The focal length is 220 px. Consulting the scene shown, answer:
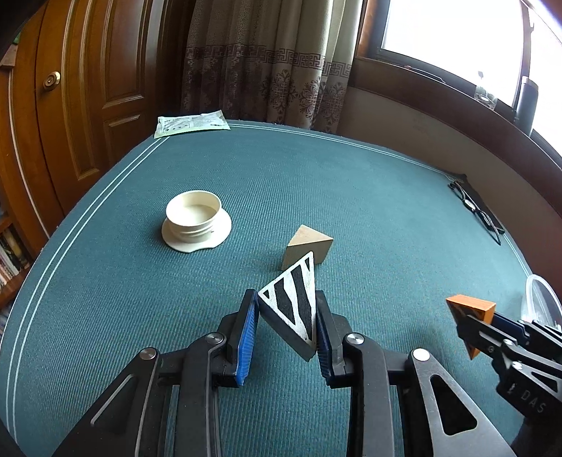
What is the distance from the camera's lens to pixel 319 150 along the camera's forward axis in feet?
1.200

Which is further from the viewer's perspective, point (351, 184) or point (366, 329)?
point (351, 184)

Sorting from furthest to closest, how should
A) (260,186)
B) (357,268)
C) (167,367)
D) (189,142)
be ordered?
(189,142) → (260,186) → (357,268) → (167,367)

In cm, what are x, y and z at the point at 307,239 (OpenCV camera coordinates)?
(1.9, 0.8, 16.0)

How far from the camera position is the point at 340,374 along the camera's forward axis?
0.061 meters

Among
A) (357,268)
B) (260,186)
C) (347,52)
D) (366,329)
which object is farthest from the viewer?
(347,52)

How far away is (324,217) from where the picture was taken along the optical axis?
0.756 feet

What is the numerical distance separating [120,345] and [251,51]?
790 millimetres

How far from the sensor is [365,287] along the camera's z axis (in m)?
0.170

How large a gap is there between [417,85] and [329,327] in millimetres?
677

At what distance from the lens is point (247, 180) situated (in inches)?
10.32

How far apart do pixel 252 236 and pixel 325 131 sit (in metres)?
0.599

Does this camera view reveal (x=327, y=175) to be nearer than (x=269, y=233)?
No

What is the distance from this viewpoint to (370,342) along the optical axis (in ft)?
0.233

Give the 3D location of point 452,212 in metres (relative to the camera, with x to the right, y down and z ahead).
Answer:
(0.295, -0.030, 0.300)

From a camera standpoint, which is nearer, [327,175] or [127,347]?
[127,347]

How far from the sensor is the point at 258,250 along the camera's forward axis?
185 millimetres

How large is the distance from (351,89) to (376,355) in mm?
740

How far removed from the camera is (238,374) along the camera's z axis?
63 mm

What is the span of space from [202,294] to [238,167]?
0.609ft

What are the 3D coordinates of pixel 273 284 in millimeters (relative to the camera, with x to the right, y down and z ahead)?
(-4, 28, 108)

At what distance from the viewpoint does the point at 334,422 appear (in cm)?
9.1

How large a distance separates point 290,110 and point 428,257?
1.932 feet
